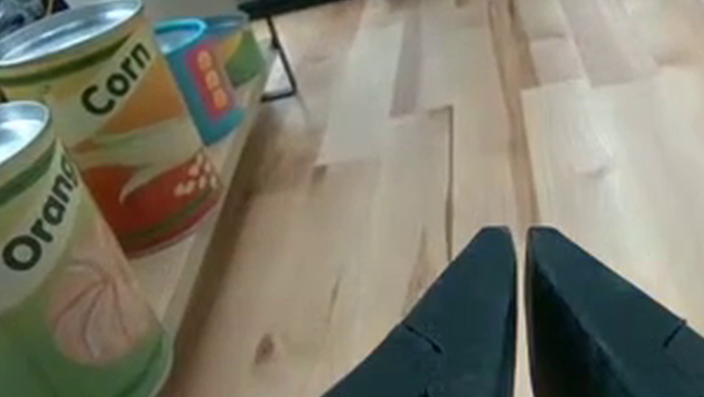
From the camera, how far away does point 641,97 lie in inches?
16.87

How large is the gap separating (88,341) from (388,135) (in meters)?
0.26

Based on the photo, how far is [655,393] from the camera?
0.06 metres

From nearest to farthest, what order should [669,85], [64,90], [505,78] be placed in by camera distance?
[64,90]
[669,85]
[505,78]

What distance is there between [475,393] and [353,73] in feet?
1.77

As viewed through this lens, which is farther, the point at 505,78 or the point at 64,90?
the point at 505,78

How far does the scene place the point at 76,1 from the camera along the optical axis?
0.55 m

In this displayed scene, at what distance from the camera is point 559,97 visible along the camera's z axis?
0.46m

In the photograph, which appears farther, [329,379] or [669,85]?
[669,85]

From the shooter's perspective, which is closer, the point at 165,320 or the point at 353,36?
the point at 165,320

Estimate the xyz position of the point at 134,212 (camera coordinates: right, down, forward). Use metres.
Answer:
(-0.094, 0.005, 0.350)

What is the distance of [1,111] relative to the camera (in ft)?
0.88

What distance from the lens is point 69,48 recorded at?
0.31 meters

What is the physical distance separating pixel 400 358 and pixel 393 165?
1.271 ft

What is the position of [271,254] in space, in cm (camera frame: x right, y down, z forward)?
(-4.1, 2.9, 41.6)

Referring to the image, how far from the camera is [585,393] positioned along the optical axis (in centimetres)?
7.4

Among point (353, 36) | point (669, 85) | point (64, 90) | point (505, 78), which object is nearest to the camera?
point (64, 90)

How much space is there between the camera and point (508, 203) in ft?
1.27

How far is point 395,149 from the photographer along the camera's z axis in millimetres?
470

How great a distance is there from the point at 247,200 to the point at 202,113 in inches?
2.66

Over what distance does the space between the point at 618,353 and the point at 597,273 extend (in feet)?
0.07

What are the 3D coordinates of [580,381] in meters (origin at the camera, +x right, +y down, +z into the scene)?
(0.023, 0.018, 0.075)

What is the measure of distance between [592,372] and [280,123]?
49.2 centimetres
